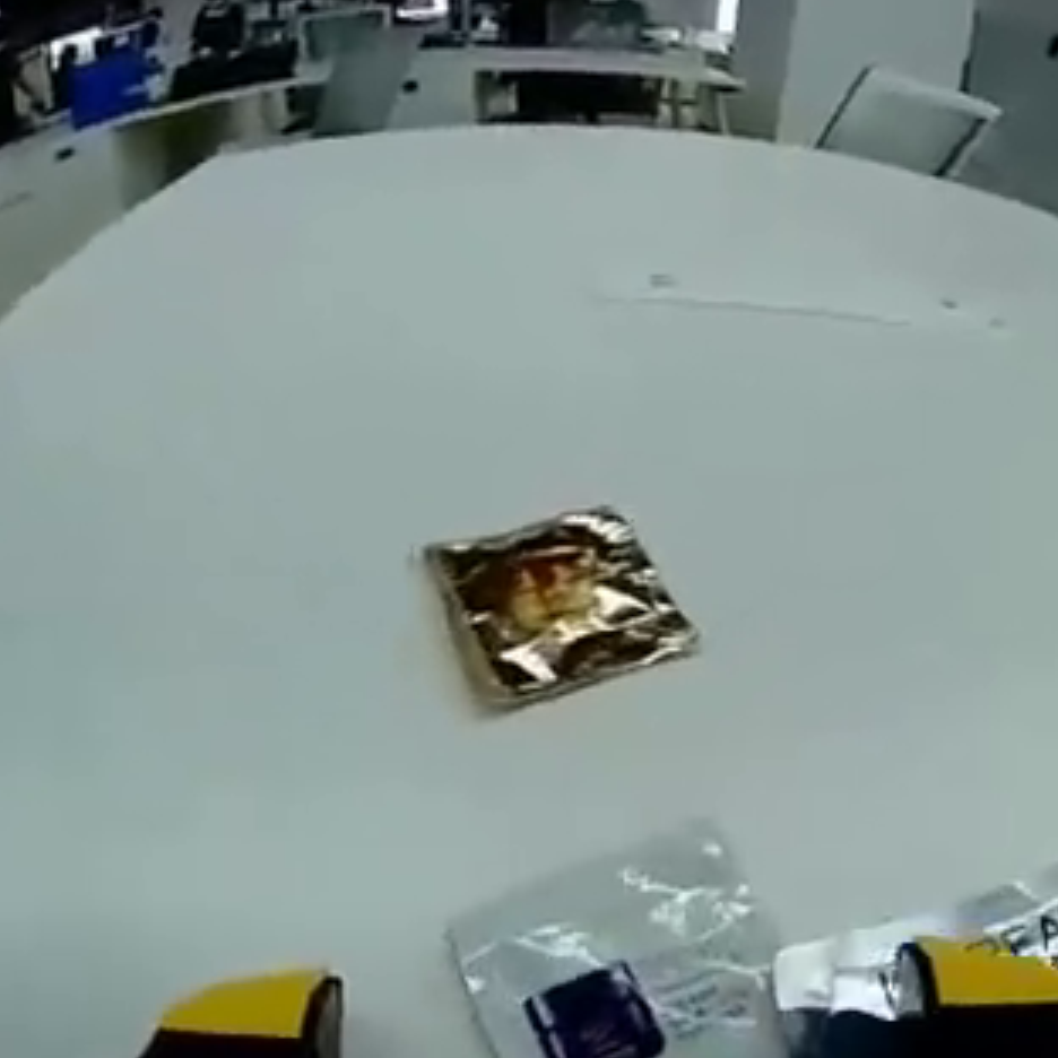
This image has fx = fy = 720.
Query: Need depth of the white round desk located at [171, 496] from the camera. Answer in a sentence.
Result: In camera coordinates, the white round desk has a depth of 22.8 cm.
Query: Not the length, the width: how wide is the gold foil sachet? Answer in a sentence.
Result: The true width of the gold foil sachet is 6.2 cm.
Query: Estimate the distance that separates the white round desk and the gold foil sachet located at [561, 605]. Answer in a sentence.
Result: The straight-line distance between the white round desk and the gold foil sachet is 15.4 cm.
